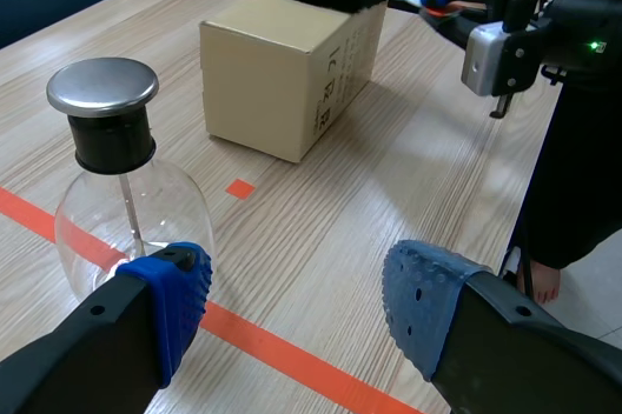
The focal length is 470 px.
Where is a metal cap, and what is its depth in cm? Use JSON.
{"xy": [98, 87], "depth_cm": 20.5}
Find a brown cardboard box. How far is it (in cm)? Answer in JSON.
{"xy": [286, 62], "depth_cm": 34.4}
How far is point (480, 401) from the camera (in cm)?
10.1
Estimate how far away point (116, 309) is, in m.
0.097
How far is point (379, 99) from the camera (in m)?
0.480
